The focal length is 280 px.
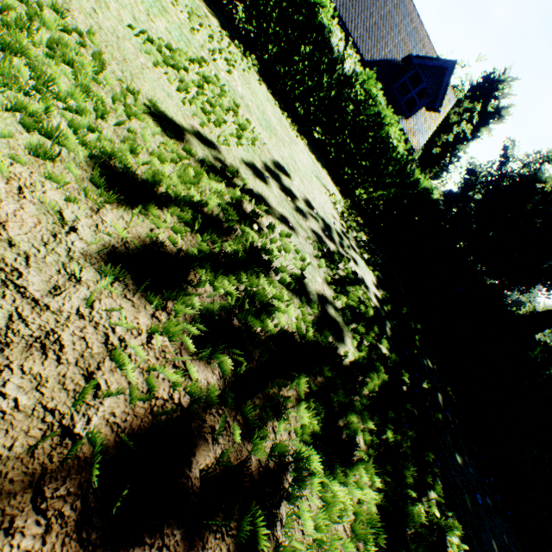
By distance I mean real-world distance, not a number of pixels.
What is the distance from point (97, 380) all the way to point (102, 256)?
602 mm

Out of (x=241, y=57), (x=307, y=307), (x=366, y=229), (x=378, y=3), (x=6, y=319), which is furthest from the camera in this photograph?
(x=378, y=3)

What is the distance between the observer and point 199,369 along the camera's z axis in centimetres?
146

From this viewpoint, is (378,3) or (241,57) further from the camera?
(378,3)

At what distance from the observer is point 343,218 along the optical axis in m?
6.59

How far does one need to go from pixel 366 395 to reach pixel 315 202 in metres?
3.48

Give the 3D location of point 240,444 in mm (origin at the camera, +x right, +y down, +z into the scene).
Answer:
(-185, 870, 1425)

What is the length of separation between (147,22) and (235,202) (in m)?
2.70

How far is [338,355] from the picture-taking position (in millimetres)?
2590

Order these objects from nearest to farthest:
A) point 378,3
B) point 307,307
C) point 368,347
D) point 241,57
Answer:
point 307,307 < point 368,347 < point 241,57 < point 378,3

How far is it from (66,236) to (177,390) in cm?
88

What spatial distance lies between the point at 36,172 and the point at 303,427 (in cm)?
203

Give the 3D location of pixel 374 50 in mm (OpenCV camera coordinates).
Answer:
(5596, -12781, 15641)

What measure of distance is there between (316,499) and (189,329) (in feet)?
3.84

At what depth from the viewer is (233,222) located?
8.09ft

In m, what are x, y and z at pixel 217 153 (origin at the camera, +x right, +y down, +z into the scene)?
(-0.65, -1.37, 3.07)

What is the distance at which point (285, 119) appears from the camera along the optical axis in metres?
7.05

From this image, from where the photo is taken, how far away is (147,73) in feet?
9.08

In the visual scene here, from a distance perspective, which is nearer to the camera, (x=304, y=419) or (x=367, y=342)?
(x=304, y=419)

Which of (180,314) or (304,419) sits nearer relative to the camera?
(180,314)

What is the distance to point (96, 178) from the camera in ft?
5.03

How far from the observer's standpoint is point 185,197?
6.93ft

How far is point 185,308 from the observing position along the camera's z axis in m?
1.57
